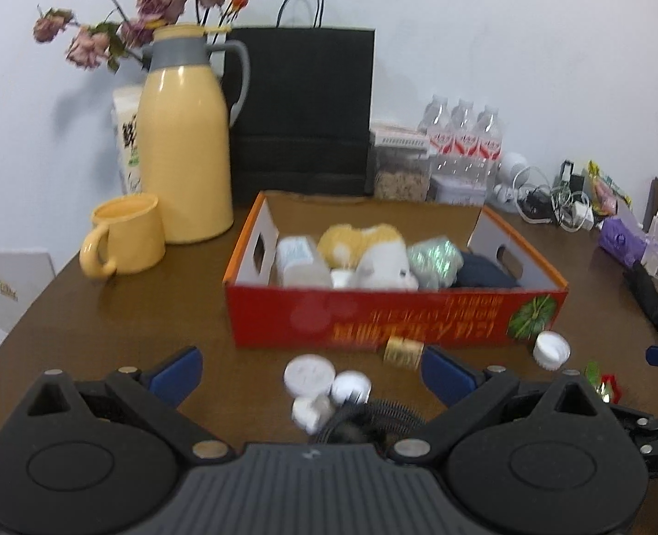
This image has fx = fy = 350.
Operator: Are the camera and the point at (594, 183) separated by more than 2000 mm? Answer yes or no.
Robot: no
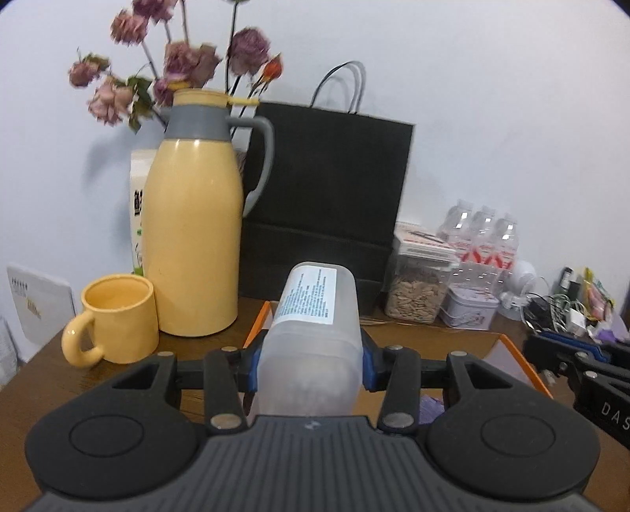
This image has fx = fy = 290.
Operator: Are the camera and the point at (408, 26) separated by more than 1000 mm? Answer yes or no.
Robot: no
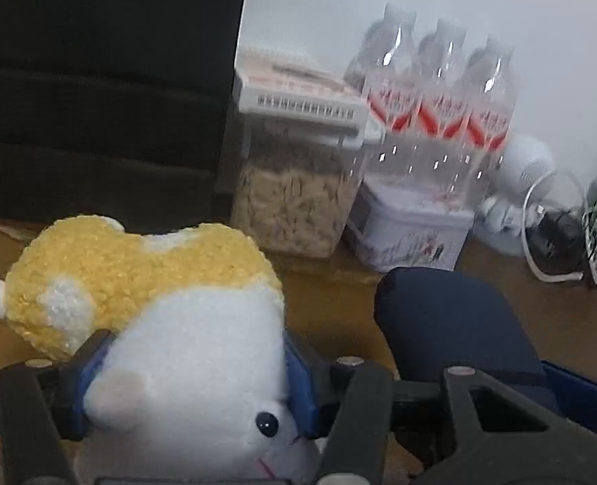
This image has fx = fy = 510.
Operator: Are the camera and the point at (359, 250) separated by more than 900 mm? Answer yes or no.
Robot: no
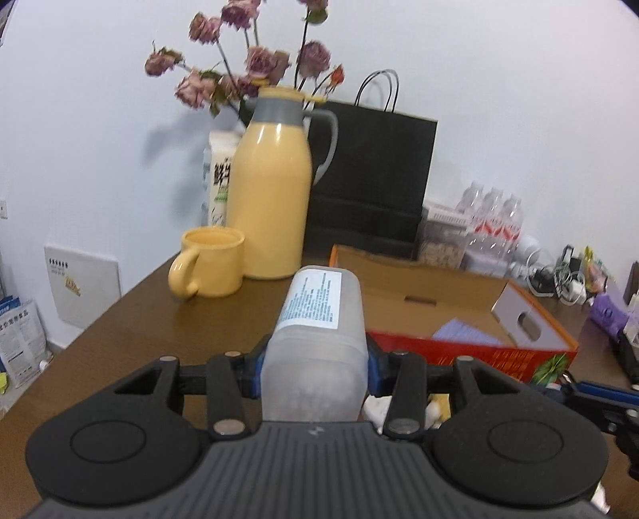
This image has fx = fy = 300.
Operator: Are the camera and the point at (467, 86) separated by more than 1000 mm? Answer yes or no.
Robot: no
